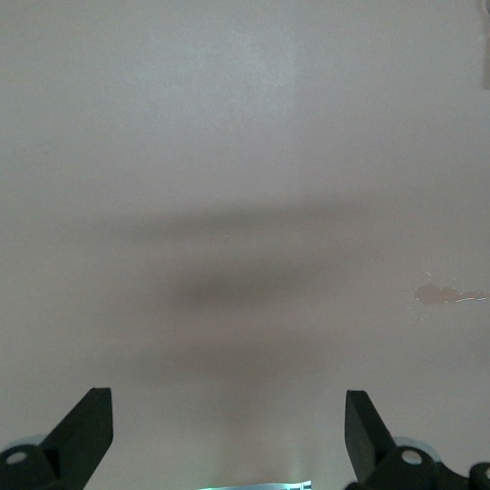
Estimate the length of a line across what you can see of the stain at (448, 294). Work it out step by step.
Real size ~ 11.2 cm
Edges: (415, 294), (489, 294)
Size in pixels = 489 - 415 = 74 px
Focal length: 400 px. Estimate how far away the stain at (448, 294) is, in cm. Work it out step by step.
Depth = focal length * real size / size in pixels = 400 * 11.2 / 74 = 60.5 cm
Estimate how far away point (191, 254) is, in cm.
54.1
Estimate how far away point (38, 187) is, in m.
0.505
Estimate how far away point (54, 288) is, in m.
0.546
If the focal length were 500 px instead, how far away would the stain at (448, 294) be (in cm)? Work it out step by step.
Depth = focal length * real size / size in pixels = 500 * 11.2 / 74 = 75.7 cm
